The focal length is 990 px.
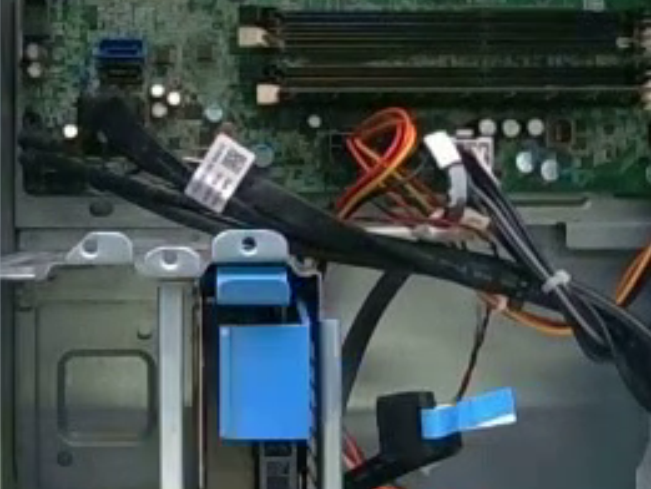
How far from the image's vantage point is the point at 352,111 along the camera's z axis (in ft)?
1.194

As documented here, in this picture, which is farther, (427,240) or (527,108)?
(527,108)

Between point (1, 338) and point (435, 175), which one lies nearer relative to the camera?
point (1, 338)

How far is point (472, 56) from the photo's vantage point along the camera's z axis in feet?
1.204

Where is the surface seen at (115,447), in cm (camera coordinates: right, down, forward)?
(-8.0, 7.7, 37.7)

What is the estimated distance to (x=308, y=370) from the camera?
0.761 feet

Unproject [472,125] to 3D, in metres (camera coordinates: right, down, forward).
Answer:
(0.053, -0.044, 0.370)

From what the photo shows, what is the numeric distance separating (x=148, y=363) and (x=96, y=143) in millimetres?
87

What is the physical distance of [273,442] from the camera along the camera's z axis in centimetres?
23.5

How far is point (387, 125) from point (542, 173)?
0.076m

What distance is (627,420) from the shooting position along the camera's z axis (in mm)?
407

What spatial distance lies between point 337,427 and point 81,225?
0.166 m

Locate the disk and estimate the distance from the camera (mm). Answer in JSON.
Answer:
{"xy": [263, 377], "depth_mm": 229}

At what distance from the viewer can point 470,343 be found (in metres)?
0.398

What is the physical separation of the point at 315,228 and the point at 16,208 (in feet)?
0.424

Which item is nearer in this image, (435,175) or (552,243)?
(435,175)

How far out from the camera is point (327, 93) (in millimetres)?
348

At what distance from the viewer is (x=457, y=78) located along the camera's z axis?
36.4 cm
